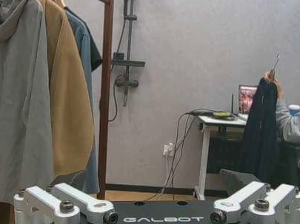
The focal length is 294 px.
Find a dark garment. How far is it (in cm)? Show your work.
Location: (261, 128)
Edges: (245, 126), (278, 130)
Apparent size = √((278 − 245)² + (130 − 126)²) = 33 px
True size ≈ 18.7 cm
Distance = focal length × true size ÷ apparent size = 294 × 18.7 ÷ 33 = 166.6 cm
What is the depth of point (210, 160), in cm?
229.8
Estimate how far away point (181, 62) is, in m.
2.421
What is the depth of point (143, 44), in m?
2.405
